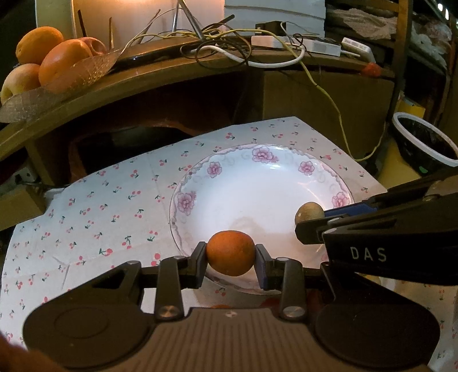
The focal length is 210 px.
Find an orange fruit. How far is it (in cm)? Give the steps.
Pixel: (230, 253)
Endpoints: (231, 230), (231, 276)
Size in pixels = 276 - 230 = 46 px
Actual size ≈ 3.1 cm
Distance = focal length × actual size / size in pixels = 210 × 3.1 / 46 = 14.2 cm
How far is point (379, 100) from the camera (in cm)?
42.2
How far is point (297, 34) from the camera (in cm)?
41.5
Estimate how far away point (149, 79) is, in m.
0.238
